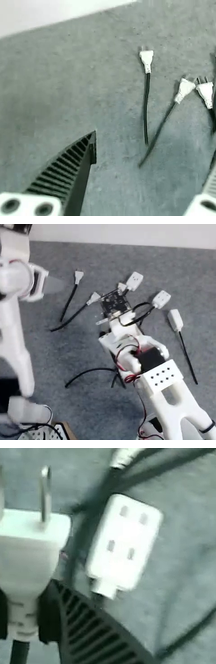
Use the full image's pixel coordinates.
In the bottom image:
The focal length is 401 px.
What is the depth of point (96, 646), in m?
0.095
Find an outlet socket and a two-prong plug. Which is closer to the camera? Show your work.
Outlet socket: pixel (122, 542), depth ~ 22.5 cm
Two-prong plug: pixel (19, 538), depth ~ 10.0 cm
Comparison: 10.0 < 22.5
Closer: two-prong plug
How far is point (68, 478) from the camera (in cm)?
25.3
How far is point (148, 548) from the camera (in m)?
0.226
